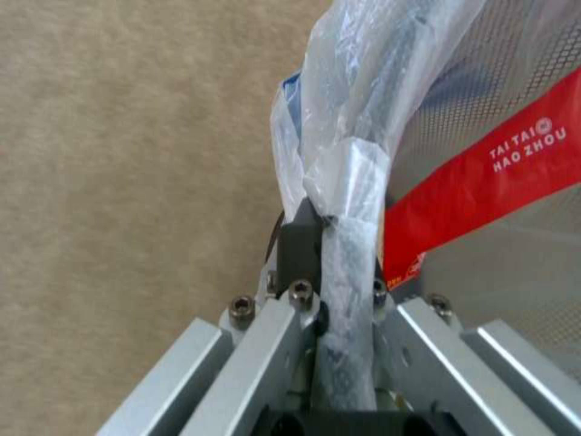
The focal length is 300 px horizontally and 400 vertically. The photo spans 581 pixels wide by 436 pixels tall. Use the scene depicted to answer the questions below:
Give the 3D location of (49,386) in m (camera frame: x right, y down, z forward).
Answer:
(-0.271, 0.140, 0.328)

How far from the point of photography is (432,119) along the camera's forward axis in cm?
19.7

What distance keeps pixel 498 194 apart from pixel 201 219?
0.348 metres

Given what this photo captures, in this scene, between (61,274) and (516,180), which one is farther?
(61,274)

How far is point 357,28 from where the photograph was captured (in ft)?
0.389

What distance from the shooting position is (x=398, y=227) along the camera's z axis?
0.223m

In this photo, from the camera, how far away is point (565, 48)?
148 mm

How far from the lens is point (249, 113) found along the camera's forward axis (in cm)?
47.4

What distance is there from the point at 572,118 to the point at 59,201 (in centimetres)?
48.6

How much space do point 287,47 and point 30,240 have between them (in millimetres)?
434

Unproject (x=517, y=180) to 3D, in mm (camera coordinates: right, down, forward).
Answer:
(129, -17, 164)

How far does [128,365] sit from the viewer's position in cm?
35.3

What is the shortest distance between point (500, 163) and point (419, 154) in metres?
0.050

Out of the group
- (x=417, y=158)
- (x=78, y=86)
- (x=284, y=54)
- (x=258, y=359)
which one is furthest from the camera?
(x=284, y=54)

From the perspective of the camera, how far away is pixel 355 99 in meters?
0.114

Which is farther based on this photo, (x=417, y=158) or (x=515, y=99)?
(x=417, y=158)

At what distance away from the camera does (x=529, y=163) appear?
16.0 centimetres

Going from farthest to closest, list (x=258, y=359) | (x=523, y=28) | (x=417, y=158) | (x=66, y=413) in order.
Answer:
(x=66, y=413)
(x=417, y=158)
(x=523, y=28)
(x=258, y=359)

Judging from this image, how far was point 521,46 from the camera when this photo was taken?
0.156 m

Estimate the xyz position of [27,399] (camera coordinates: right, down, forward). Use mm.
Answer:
(-289, 147, 321)

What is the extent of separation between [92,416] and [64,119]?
28.5cm

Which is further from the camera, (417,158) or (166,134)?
(166,134)

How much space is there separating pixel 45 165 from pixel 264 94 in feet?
1.021
